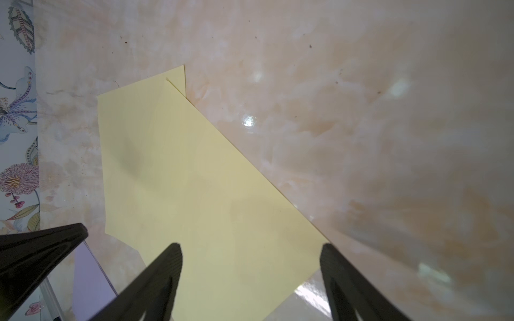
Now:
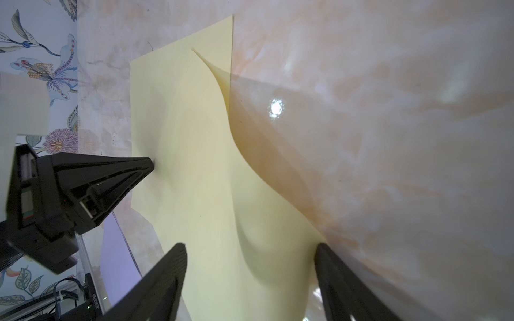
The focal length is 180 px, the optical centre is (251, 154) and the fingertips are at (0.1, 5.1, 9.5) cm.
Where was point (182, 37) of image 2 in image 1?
[145, 78]
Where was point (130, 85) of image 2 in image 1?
[98, 116]
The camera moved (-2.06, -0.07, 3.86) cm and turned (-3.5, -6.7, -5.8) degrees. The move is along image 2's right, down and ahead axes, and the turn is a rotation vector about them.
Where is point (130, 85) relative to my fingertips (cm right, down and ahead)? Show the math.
In image 1: (98, 116)
Lens distortion: small, but non-square pixels can throw off triangulation
Depth: about 24.7 cm
Right of the camera: about -16.6 cm
Down from the camera: about -8.9 cm
From the fingertips = (right, down, depth) - fingertips = (-16.6, -8.9, 24.7) - (0.1, 5.1, 9.5) = (-16.7, -14.0, 15.2) cm
If I closed now, would that point be between the fingertips? no
